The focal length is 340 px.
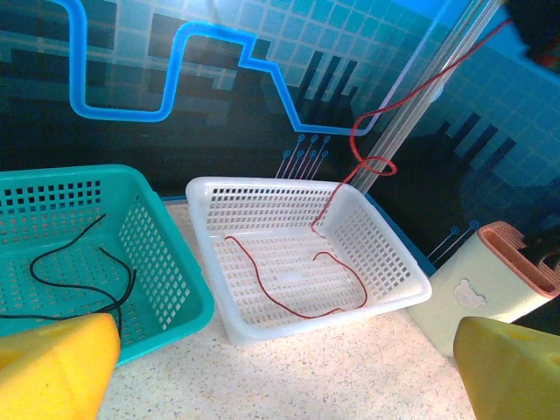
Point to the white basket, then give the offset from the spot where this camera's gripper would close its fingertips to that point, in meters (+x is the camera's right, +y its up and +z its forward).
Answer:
(262, 185), offset (-0.029, 0.073, 0.473)

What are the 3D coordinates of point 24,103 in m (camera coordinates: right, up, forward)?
(-0.305, 0.127, 0.403)

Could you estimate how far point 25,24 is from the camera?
35.3 cm

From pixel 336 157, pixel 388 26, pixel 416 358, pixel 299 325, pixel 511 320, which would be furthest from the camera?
pixel 336 157

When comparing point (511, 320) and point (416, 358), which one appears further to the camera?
point (416, 358)

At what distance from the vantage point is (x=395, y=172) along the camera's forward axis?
0.845 meters

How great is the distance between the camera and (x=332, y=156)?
0.795 m

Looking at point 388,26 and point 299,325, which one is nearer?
point 299,325

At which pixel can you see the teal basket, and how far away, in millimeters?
(166, 262), 412 millimeters

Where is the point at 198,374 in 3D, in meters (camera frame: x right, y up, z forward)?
(-0.099, -0.199, 0.409)

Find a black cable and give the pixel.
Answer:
[73, 285]

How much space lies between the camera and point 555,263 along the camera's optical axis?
1.705 feet

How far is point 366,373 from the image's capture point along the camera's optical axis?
49.9 centimetres

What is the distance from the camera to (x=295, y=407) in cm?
42.4

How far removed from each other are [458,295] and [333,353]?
0.745ft

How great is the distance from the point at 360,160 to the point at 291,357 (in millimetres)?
508

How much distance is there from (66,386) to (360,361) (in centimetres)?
50.4

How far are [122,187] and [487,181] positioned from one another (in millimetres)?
672

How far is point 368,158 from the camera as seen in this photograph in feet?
2.766

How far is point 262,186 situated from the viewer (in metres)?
0.567
